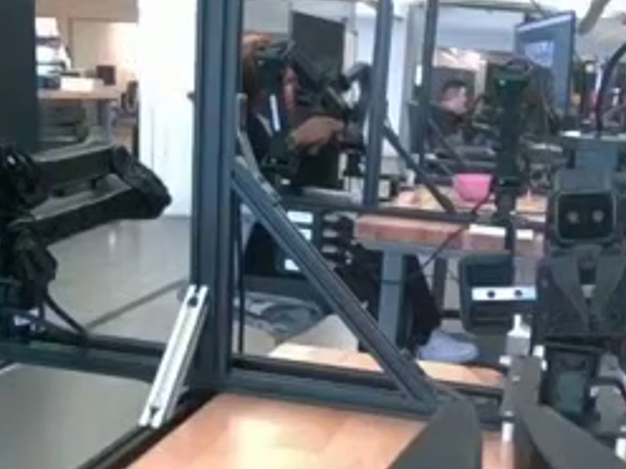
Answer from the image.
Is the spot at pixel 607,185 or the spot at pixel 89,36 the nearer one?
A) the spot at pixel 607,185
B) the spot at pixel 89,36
A
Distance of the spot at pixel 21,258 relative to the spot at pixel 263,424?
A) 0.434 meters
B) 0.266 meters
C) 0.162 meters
B
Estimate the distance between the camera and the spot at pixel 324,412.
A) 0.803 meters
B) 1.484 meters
A
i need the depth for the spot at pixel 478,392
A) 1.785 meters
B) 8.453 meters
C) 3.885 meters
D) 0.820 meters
D
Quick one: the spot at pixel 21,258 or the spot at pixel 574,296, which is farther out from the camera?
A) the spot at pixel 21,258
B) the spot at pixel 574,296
A
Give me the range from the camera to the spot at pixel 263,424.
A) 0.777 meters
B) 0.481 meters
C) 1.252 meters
A
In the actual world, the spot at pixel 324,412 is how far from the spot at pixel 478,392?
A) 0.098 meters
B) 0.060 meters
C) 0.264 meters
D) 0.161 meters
D
